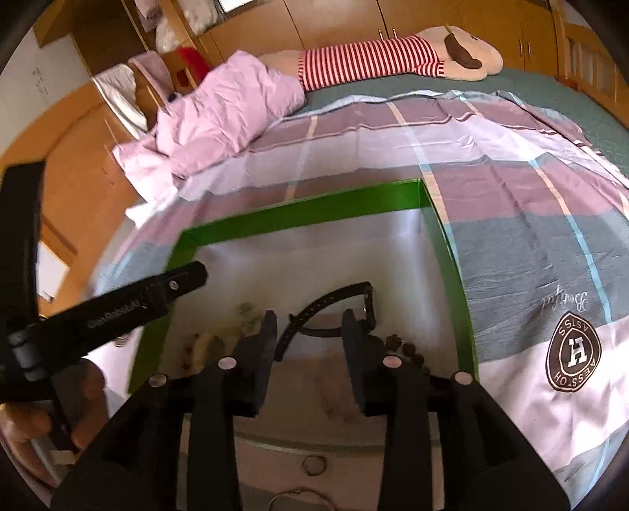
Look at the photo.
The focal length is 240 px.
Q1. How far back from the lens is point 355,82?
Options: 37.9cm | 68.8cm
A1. 68.8cm

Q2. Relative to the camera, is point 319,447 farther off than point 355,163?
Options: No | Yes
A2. No

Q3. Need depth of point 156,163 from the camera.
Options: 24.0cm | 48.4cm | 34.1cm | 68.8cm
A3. 48.4cm

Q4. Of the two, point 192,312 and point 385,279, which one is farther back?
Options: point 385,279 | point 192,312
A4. point 192,312

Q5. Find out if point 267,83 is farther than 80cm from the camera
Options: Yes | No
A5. No

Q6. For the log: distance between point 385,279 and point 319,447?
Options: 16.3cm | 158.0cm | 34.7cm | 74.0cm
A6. 16.3cm

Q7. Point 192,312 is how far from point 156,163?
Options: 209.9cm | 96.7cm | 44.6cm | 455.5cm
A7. 44.6cm

